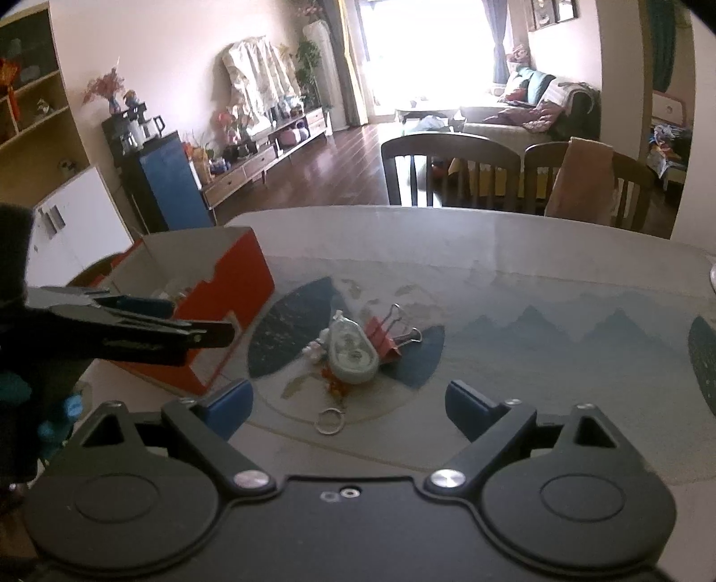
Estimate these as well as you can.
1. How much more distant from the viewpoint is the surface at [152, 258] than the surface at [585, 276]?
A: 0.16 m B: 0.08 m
A
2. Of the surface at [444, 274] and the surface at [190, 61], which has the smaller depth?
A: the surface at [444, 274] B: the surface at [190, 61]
A
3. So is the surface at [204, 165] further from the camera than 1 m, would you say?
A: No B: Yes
B
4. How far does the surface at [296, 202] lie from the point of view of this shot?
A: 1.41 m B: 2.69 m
B
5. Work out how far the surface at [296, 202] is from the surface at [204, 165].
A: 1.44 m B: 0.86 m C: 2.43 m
B
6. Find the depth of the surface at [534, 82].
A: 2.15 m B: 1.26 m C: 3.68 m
A
